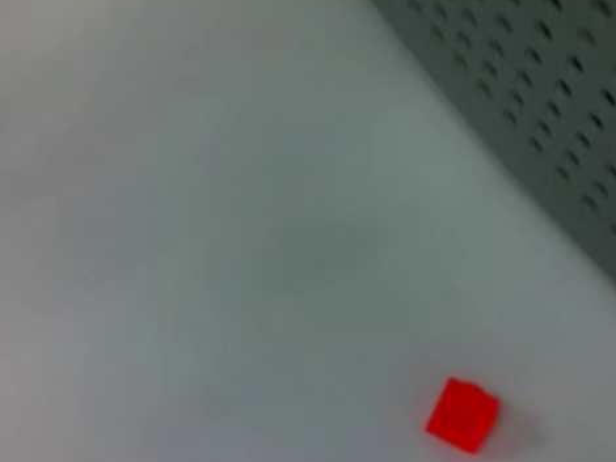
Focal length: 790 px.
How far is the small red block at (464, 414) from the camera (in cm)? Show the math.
Actual span ≈ 1.8 cm
Opposite edges: (451, 442), (479, 386)
Apparent span = √((479 − 451)² + (442 − 386)²) = 63 px
Distance from the camera = focal length × actual span ÷ apparent span = 790 × 1.8 ÷ 63 = 22.6 cm
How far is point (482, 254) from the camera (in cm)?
24.7
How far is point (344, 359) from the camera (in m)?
0.241
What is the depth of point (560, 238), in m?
0.246
